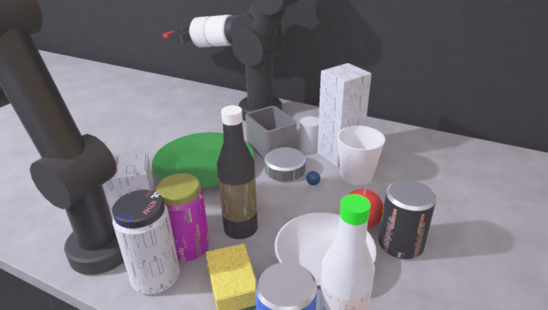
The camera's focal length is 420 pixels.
distance the spot at (x=245, y=272) and the cylinder at (x=309, y=134)
Measure in millimetres. A rough figure will do.
Answer: 396 millimetres.
Work out how far the can at (x=285, y=165) is from the cup at (x=358, y=159). Measure in millimetres. A rough figure will do.
Answer: 146 millimetres.
How far is the cup at (x=358, y=159) from me, looking through this camera (millimetres)? A rough figure will do.
Answer: 801 millimetres.
